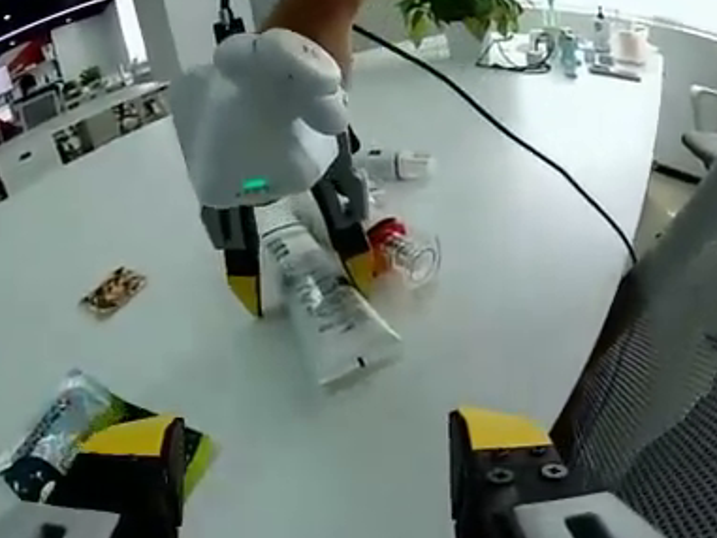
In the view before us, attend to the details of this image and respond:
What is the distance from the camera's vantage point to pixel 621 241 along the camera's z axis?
0.31 meters

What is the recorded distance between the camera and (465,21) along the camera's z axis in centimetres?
92.9

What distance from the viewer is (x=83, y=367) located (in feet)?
0.87

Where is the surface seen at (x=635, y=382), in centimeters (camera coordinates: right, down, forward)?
(17.3, 7.3, 19.6)

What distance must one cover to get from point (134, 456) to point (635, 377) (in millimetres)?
259

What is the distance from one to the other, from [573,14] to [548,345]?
2227mm

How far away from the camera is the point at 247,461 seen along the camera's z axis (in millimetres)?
202

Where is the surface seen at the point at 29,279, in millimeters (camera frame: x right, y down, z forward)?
(-426, 24, 388)

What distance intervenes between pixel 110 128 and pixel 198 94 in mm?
4641

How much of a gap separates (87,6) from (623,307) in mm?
6206

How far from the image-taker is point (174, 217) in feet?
1.51

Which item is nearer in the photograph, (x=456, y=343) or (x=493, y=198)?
(x=456, y=343)

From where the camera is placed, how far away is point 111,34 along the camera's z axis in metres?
3.94

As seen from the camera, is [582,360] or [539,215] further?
[539,215]

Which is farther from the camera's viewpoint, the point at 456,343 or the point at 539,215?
the point at 539,215

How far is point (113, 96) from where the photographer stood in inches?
89.31

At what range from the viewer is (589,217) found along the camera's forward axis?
0.34 m

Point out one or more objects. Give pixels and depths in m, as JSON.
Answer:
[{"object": "white table", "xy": [499, 249], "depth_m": 0.327}]
